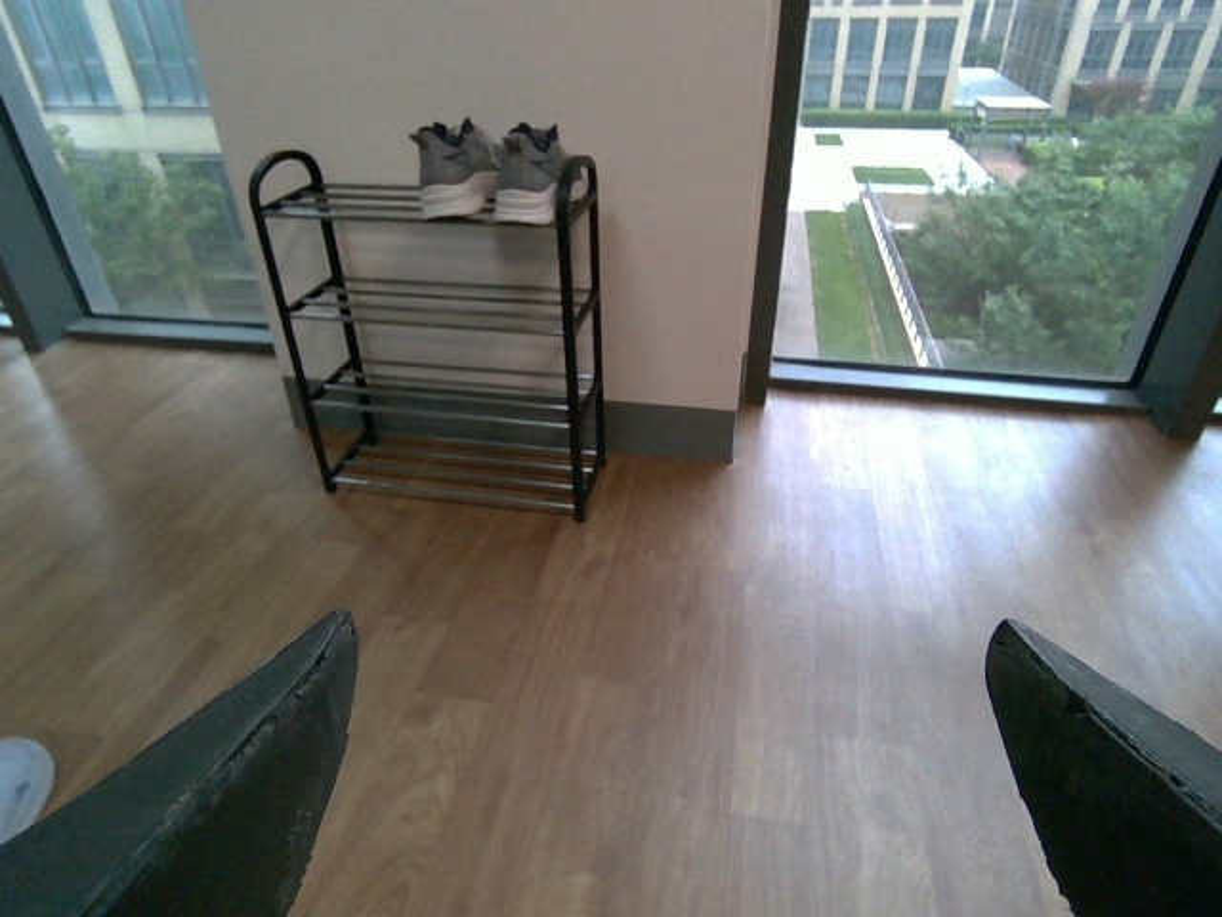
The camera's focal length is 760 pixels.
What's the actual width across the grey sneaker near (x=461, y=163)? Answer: 11.0 cm.
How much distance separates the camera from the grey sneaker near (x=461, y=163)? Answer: 104.8 cm.
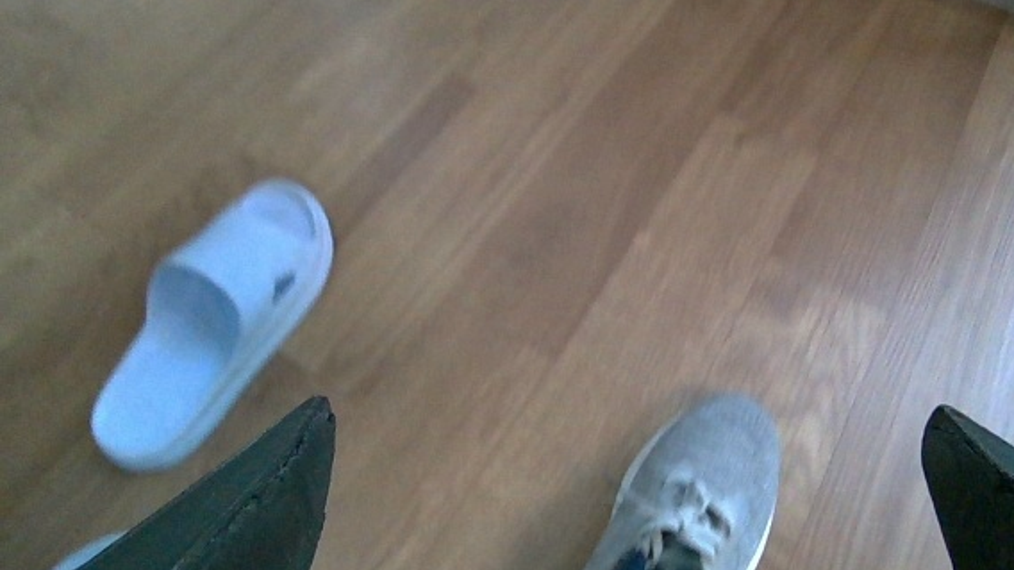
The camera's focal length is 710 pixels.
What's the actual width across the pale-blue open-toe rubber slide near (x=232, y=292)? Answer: 10.0 cm.
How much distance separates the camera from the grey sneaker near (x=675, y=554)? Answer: 39.5 cm.
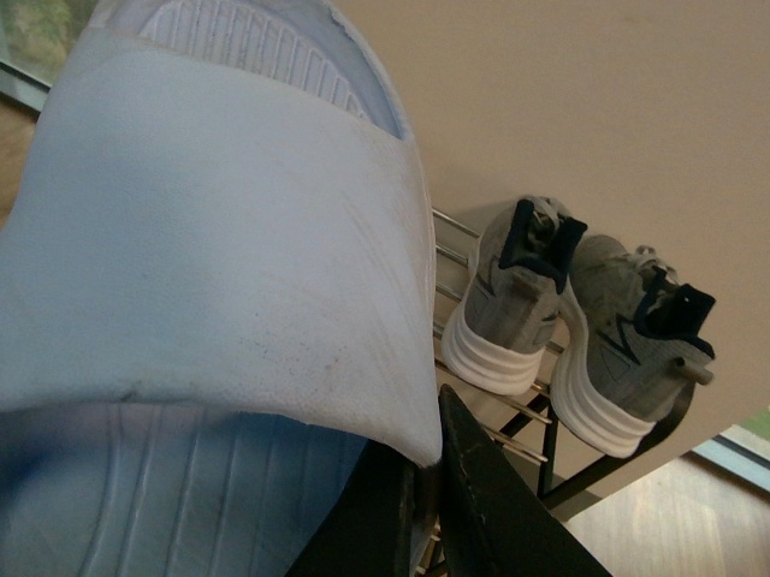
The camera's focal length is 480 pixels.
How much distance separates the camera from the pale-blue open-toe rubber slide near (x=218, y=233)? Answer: 6.8 cm.
